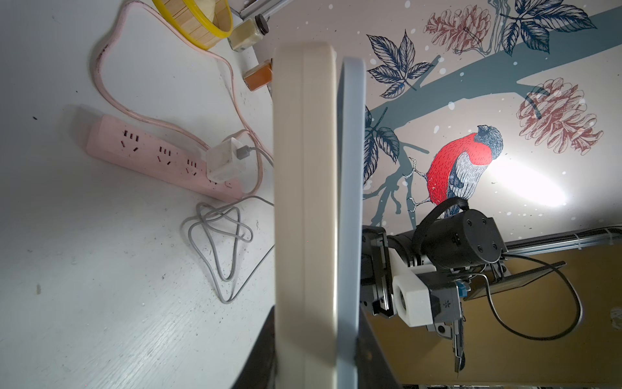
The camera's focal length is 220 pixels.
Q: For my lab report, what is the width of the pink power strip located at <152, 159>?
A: 49 mm.
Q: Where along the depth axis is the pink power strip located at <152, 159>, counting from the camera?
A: 283 mm.
